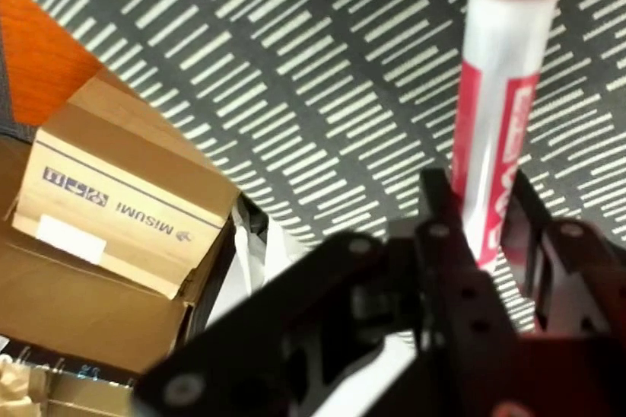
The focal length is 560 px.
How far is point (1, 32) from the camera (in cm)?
91.6
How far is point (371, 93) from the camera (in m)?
0.203
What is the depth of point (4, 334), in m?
0.816
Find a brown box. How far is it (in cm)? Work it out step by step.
Position in the image: (126, 198)
Endpoints: (38, 132), (204, 255)
Size in pixels = sqrt((204 - 38)^2 + (255 - 132)^2) = 207 px
True size: about 29.5 cm
Depth = focal length * true size / size in pixels = 560 * 29.5 / 207 = 79.8 cm
